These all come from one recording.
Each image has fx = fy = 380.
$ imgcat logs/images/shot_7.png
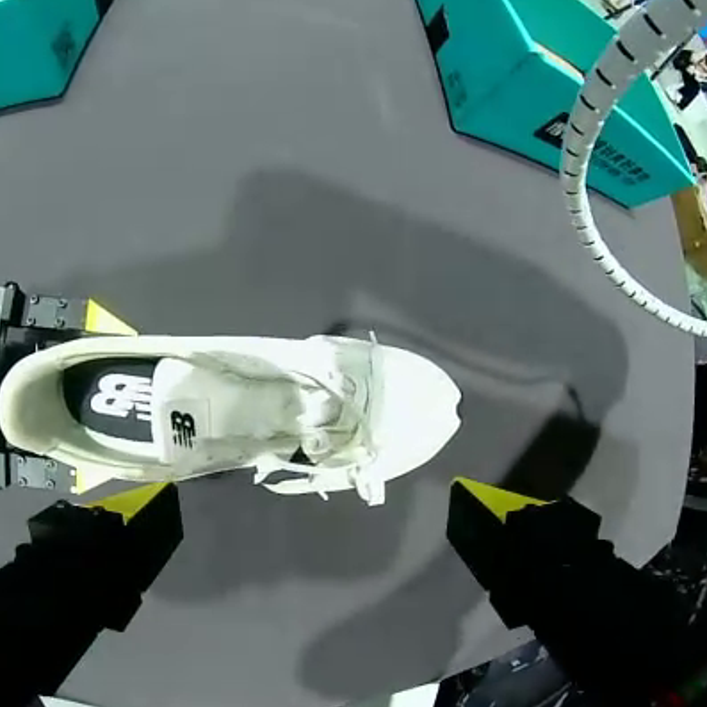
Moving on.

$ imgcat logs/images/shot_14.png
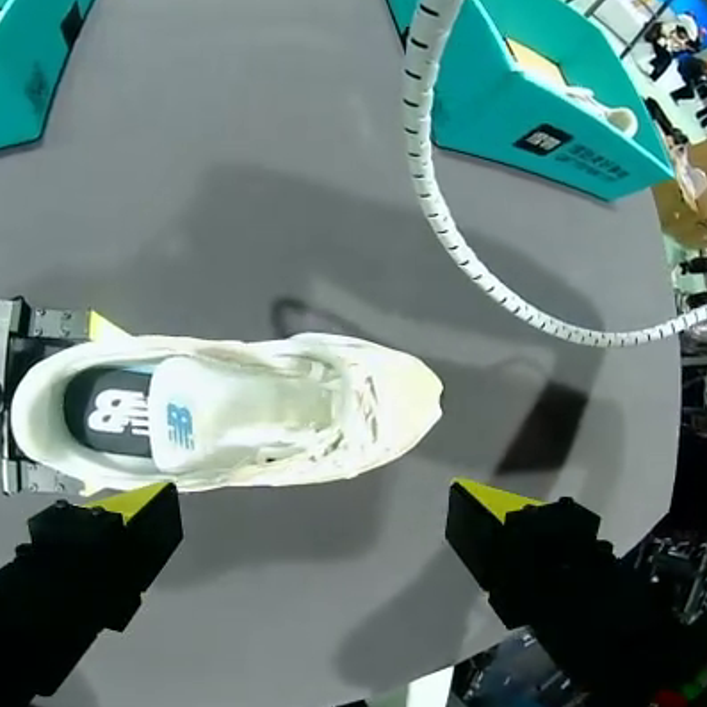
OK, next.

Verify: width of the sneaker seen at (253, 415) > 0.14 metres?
nope

